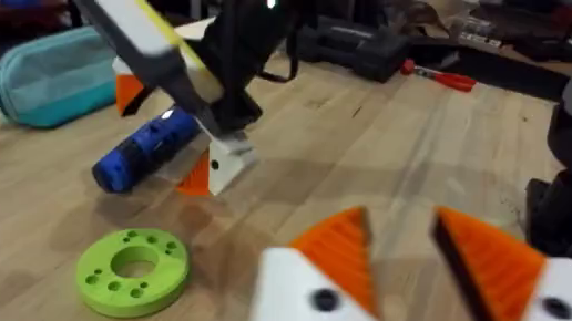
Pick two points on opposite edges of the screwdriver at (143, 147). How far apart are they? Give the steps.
True span ≈ 4.8 cm
Edge pixels: (132, 133), (158, 166)
Apparent span = √((158 − 132)² + (166 − 133)²) = 42 px
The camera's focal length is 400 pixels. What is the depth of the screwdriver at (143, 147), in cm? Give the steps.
Depth = focal length × true span / apparent span = 400 × 4.8 / 42 = 45.7 cm
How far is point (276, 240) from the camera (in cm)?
41.4
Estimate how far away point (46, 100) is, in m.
0.520
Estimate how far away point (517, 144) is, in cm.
66.7
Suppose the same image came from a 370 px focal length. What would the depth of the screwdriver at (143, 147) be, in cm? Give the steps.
Depth = focal length × true span / apparent span = 370 × 4.8 / 42 = 42.3 cm
